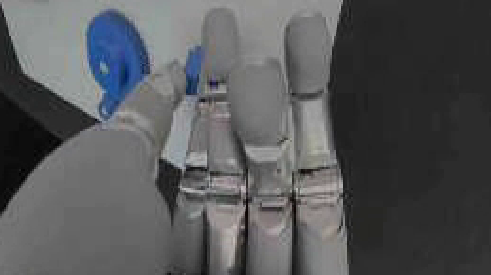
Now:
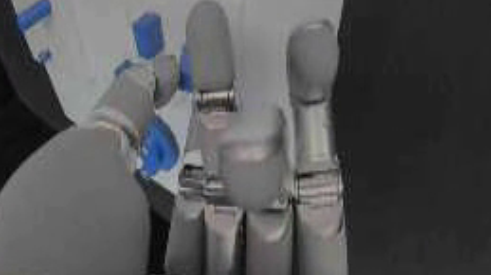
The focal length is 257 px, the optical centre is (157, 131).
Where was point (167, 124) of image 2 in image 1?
[128, 23]
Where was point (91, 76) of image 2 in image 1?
out of view
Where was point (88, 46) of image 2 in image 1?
out of view
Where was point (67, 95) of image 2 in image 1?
[18, 32]
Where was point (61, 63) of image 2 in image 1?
out of view
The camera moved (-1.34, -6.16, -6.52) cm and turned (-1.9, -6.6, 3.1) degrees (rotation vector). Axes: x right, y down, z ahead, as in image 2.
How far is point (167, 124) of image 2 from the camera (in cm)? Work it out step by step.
Same point in image 1: (128, 23)
Lens distortion: too large to triangulate
Depth: about 24.2 cm
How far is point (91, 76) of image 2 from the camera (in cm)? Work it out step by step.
Same point in image 1: out of view, so can't triangulate
Depth: about 29.1 cm
